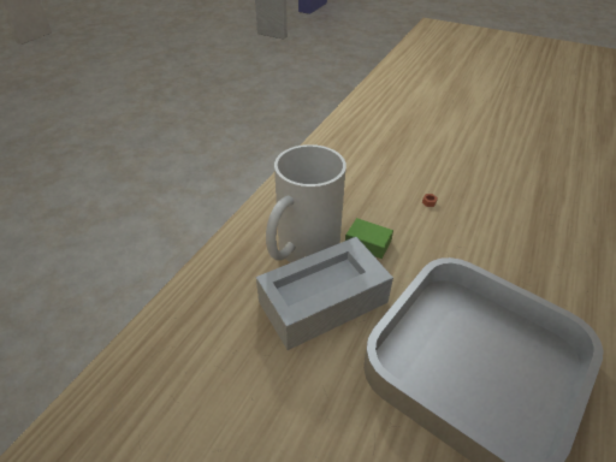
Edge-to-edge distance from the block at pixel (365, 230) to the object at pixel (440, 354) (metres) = 0.051
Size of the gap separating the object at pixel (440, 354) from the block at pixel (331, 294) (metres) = 0.014
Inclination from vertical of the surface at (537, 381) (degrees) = 90
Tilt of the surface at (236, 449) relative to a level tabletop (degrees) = 0
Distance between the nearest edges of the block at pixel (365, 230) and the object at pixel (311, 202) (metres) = 0.005
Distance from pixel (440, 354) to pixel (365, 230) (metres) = 0.157
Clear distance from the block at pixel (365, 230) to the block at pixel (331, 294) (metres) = 0.017
